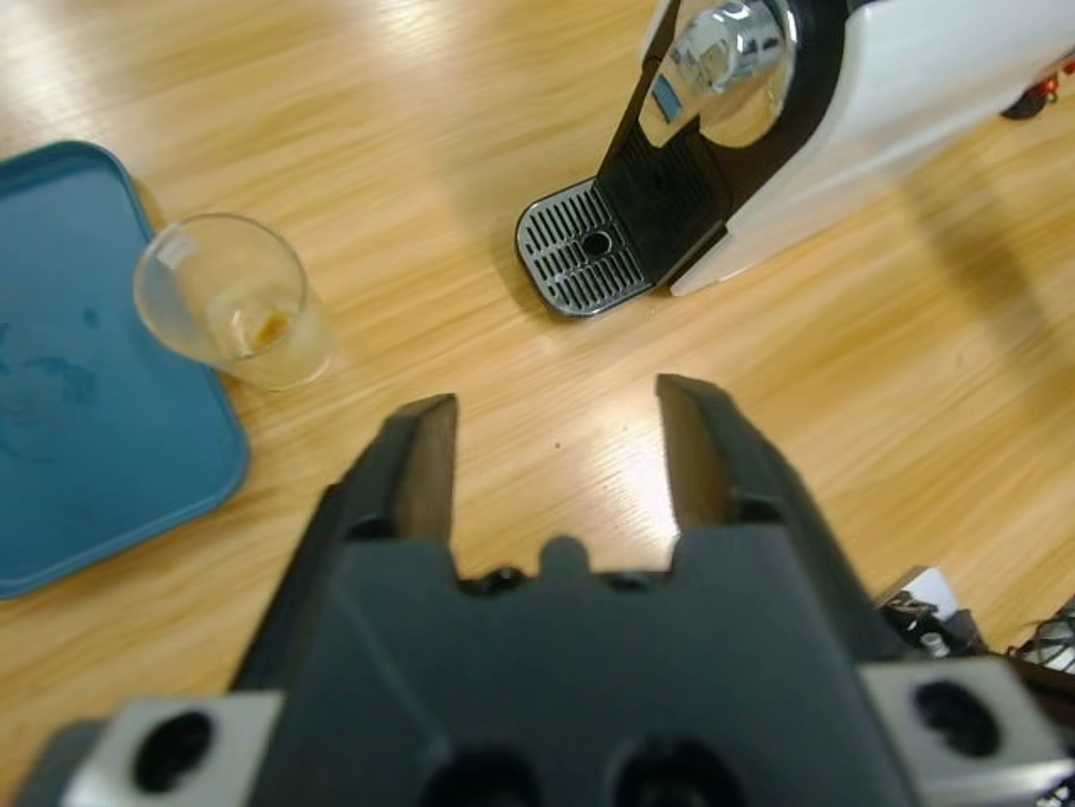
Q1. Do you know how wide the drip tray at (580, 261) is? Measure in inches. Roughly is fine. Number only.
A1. 3

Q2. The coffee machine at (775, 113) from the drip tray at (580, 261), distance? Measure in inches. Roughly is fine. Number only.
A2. 6

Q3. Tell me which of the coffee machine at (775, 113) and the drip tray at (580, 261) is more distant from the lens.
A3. drip tray

